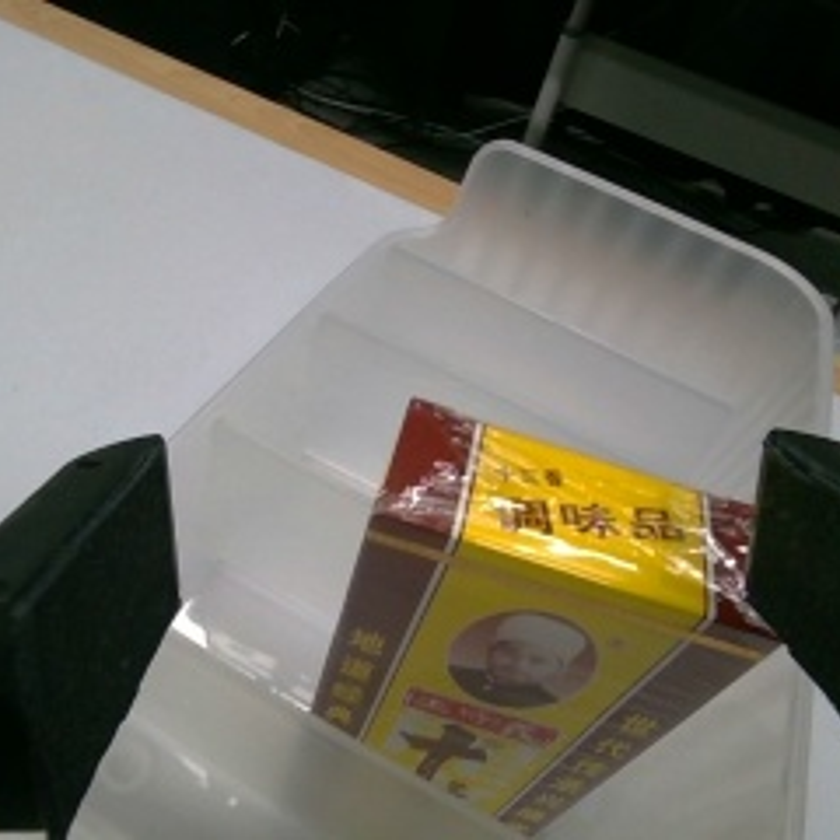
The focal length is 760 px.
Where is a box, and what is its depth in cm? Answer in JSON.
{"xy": [551, 624], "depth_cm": 11.2}
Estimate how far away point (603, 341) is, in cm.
28.4
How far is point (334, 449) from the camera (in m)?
0.270
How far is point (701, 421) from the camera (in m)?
0.278
